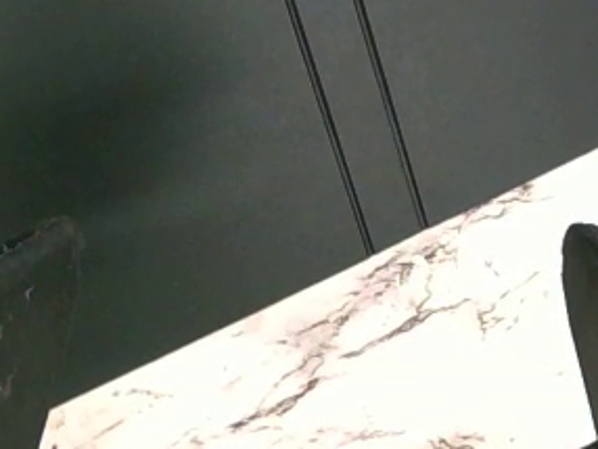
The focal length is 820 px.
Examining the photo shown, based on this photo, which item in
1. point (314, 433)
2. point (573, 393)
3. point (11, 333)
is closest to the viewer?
point (11, 333)

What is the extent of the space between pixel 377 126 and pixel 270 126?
0.109ft

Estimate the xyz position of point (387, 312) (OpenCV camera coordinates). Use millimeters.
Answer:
(29, 28, 269)

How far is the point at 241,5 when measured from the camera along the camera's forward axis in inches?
8.67

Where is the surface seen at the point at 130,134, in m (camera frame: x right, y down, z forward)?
(-0.045, -0.024, 0.222)

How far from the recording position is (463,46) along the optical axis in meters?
0.246

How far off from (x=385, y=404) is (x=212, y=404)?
6.0 centimetres

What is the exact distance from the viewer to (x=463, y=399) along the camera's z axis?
29.0 centimetres

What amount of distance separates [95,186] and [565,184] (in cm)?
15.6

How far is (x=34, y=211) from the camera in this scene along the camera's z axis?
0.722 feet

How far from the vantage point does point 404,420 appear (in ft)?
0.932

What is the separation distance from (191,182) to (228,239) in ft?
0.067

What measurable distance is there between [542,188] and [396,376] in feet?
0.264

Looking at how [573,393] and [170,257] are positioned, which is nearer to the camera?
[170,257]

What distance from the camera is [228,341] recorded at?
0.252m

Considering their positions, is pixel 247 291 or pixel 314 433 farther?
pixel 314 433

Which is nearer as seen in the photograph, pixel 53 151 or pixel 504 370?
pixel 53 151

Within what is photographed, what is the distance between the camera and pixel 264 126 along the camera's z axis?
233 millimetres

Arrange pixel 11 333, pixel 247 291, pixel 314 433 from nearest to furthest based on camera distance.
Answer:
pixel 11 333
pixel 247 291
pixel 314 433

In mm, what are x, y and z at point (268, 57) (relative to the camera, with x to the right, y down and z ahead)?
(-8, -47, 227)

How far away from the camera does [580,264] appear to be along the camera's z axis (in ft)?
0.452

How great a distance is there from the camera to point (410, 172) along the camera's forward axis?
0.253m

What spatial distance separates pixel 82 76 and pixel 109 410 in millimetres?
97
